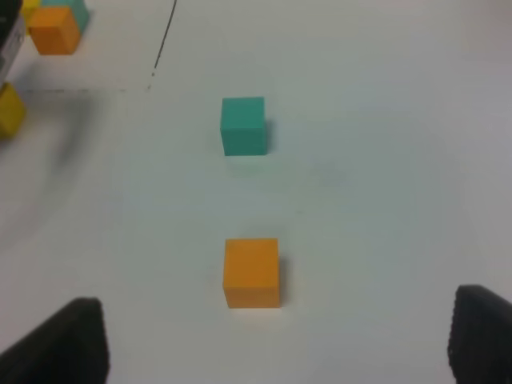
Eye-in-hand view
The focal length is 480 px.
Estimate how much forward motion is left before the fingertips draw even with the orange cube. About 7.9 inches, forward only.
